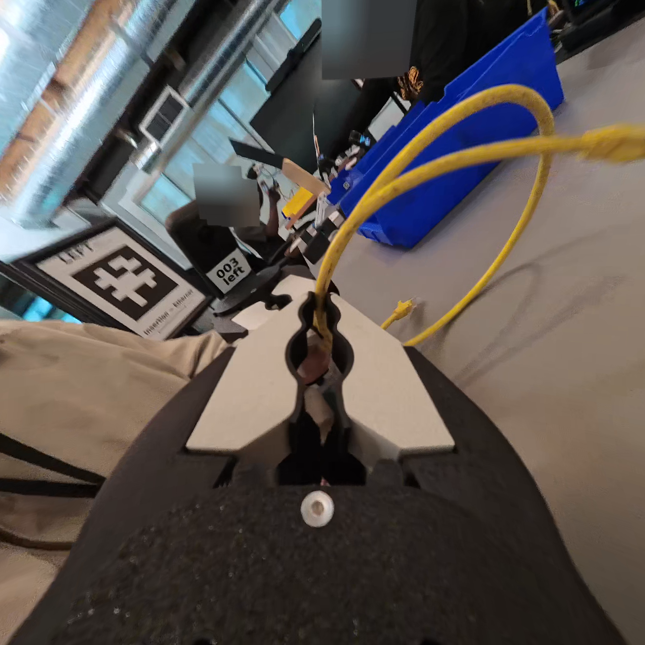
Please report the distance between the lens and the spot at [633, 293].
Depth: 0.15 m.

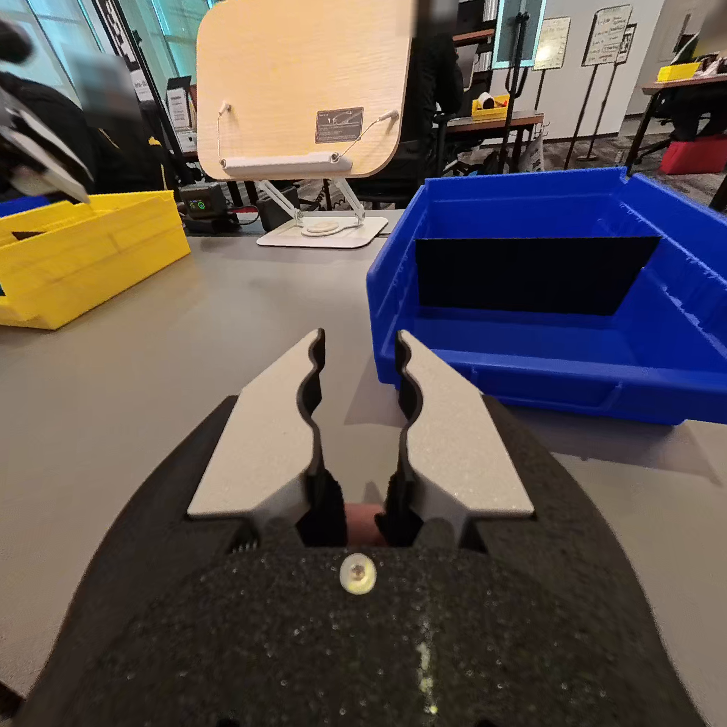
Please report the distance between the lens and the spot at [581, 640].
Depth: 0.04 m.

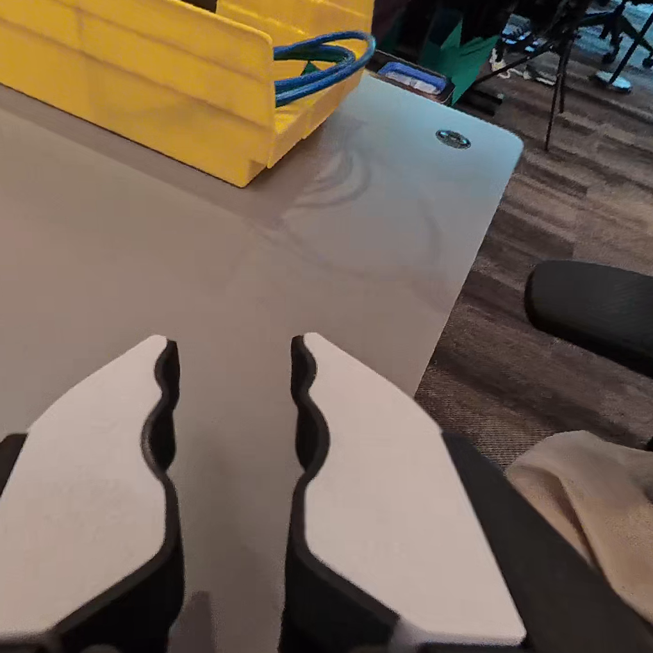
Please report the distance between the lens and the spot at [127, 192].
Depth: 0.34 m.

